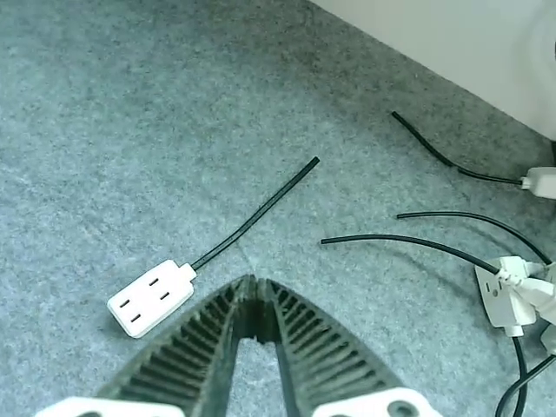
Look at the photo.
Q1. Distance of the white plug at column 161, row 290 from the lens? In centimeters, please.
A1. About 25.7 centimeters.

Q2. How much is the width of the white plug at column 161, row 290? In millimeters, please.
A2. 31 millimeters, roughly.

